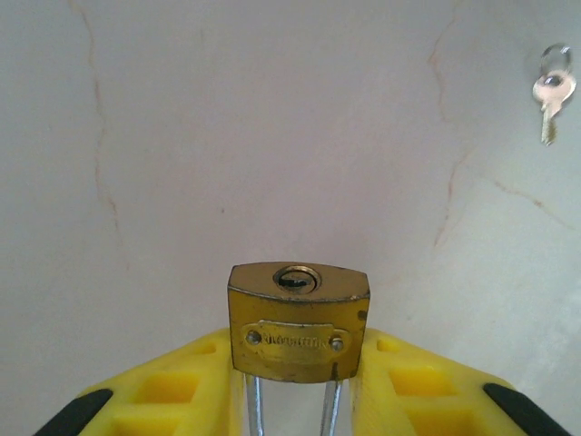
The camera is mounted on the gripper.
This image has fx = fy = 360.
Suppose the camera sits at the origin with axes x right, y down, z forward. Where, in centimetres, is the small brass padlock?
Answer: (0.1, 1.9, 7.1)
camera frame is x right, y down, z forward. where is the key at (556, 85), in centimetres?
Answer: (11.2, -5.6, 14.9)
